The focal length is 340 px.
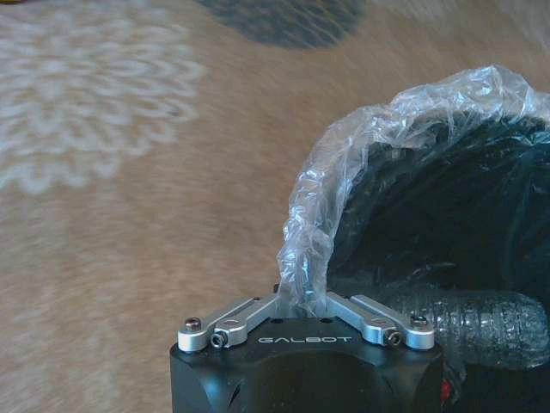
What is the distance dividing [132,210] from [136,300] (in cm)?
12.0

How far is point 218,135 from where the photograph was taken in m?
0.530

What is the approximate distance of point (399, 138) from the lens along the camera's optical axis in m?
0.178

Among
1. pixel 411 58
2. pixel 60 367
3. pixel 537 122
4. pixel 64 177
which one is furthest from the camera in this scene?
pixel 411 58

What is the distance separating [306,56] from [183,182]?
359mm

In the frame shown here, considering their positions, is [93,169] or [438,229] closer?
[438,229]

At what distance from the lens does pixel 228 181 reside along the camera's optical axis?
49.9 centimetres

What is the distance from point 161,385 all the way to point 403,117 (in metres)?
0.367

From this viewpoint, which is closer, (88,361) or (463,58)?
(88,361)

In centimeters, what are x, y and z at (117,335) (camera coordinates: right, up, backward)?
(-18.2, -14.3, -38.5)

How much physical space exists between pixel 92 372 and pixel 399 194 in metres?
0.366

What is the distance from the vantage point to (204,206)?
474mm

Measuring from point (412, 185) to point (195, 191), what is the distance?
32.9cm

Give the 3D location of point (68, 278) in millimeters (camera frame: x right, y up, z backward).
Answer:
(-248, -80, -400)

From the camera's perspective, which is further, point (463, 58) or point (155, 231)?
point (463, 58)

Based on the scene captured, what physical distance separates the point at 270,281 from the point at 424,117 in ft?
1.036

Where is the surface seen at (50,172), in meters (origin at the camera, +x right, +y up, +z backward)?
(-0.304, 0.052, -0.451)

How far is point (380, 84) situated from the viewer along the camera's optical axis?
0.654m

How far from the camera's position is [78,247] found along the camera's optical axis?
1.369 feet

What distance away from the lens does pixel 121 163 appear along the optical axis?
1.564 feet

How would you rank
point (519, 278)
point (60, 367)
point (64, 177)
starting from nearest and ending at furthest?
point (519, 278) < point (60, 367) < point (64, 177)

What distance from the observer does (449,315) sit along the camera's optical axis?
0.719 ft

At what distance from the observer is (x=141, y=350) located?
15.09 inches
